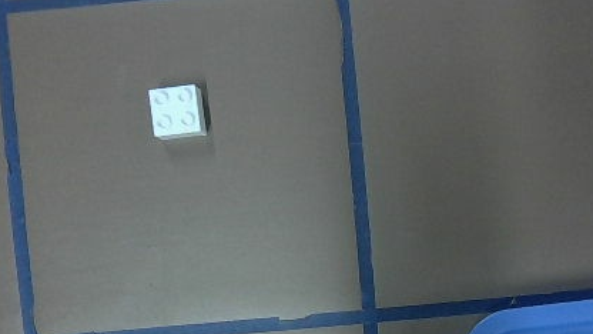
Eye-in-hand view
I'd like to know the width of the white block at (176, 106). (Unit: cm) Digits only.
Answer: 3.5
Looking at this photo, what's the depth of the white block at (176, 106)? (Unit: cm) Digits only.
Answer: 44.6
